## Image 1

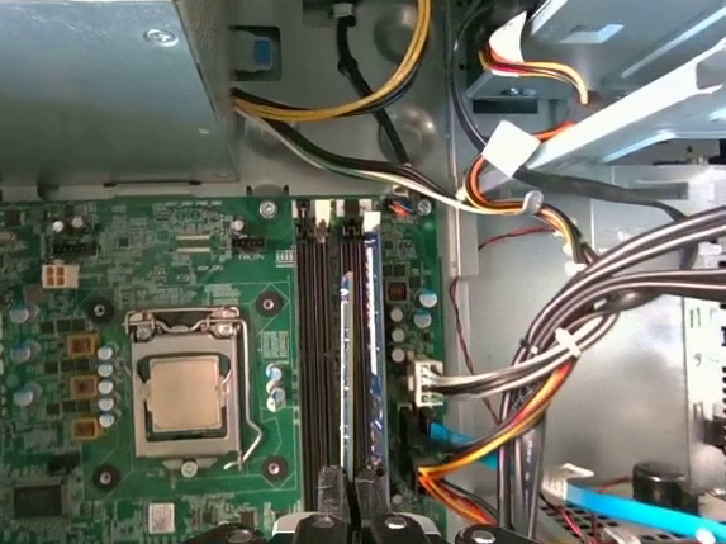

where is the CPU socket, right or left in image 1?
left
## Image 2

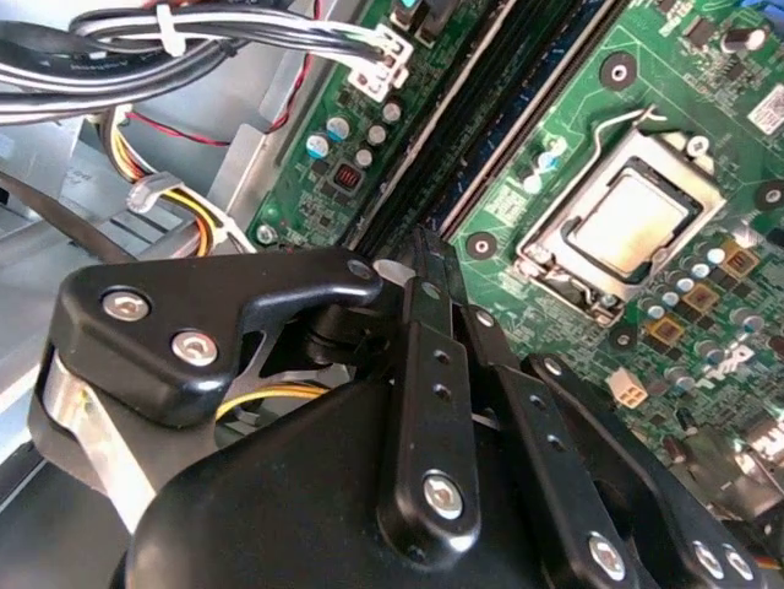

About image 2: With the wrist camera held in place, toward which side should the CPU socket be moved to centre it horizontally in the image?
left
